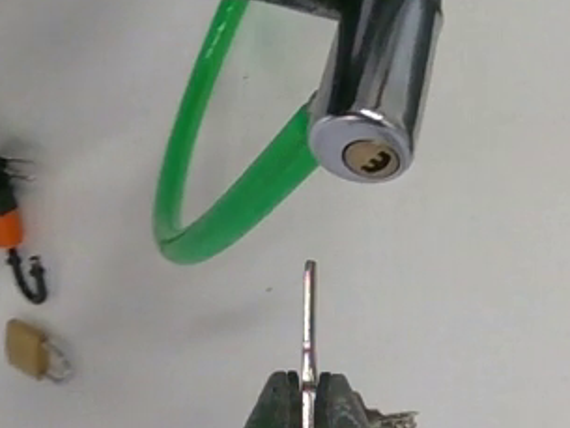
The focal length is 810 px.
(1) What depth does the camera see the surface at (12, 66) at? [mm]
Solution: 513 mm.
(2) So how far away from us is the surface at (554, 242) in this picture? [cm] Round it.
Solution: 34 cm.
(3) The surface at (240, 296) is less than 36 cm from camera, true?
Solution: No.
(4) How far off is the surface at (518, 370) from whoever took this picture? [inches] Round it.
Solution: 14 in.
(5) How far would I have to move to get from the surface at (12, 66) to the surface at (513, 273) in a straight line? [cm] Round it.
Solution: 33 cm.
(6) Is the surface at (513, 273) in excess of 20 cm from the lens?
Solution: Yes.
